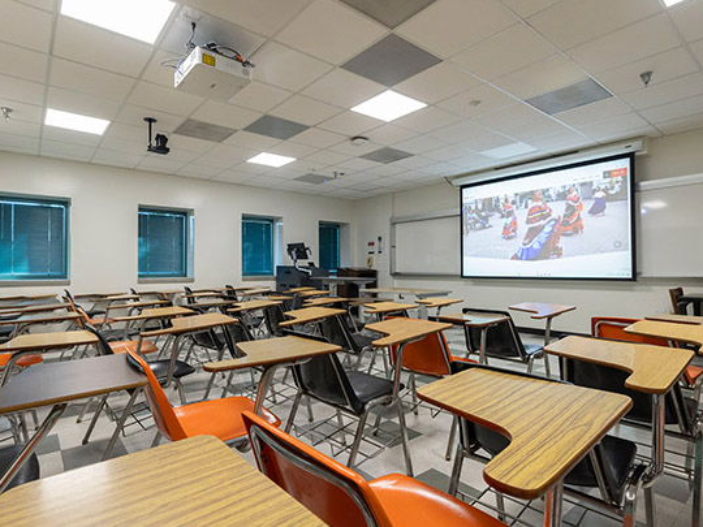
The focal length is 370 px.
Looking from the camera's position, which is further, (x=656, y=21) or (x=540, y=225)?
(x=540, y=225)

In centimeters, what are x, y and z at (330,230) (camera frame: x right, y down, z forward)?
(-61, -87, 995)

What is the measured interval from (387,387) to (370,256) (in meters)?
7.34

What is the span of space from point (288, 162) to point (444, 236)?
143 inches

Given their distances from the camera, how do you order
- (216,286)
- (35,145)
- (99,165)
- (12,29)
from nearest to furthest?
(12,29), (35,145), (99,165), (216,286)

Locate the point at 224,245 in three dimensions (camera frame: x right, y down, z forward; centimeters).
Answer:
(-262, -37, 751)

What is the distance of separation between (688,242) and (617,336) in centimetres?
352

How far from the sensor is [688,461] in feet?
6.56

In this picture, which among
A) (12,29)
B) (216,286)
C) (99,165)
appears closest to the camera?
(12,29)

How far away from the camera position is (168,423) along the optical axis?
1376 mm

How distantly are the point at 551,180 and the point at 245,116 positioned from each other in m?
4.87

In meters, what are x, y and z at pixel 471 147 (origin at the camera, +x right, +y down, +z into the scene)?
(1.79, -1.74, 5.68)

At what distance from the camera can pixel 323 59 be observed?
321 cm

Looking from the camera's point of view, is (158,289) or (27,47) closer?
(27,47)

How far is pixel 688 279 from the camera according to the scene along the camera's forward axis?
16.8ft

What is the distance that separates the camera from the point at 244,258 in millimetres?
8112

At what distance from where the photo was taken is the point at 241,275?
7770 millimetres

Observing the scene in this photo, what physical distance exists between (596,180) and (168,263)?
24.5 ft

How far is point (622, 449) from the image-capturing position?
56.5 inches

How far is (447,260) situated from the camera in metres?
7.89

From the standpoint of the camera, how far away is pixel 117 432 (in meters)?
1.67

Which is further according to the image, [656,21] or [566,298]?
[566,298]

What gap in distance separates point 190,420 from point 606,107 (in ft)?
16.9
